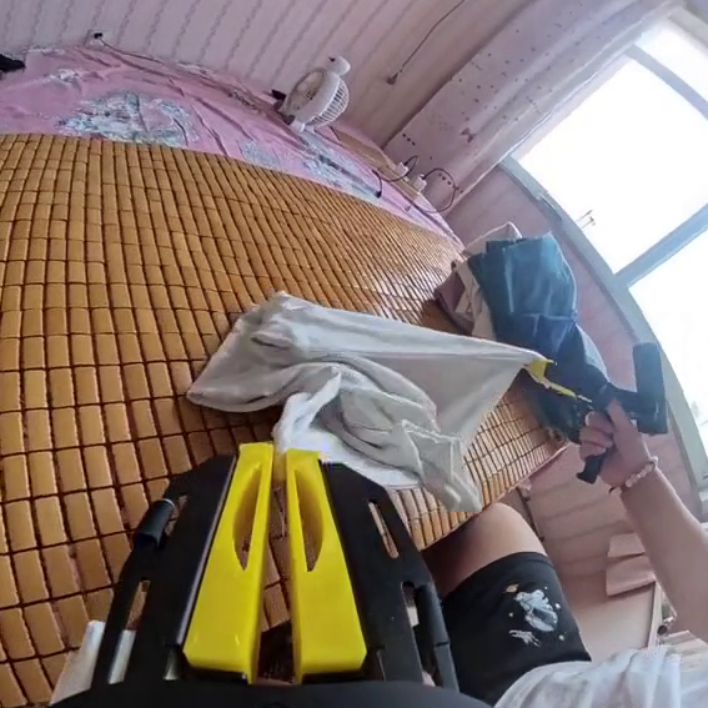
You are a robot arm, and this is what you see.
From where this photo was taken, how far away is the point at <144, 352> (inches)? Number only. 13.2
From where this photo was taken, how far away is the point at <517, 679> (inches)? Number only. 10.6
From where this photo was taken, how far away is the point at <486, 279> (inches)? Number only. 33.6
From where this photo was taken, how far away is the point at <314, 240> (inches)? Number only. 28.5
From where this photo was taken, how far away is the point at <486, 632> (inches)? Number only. 13.7
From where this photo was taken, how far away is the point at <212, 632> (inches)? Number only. 1.9
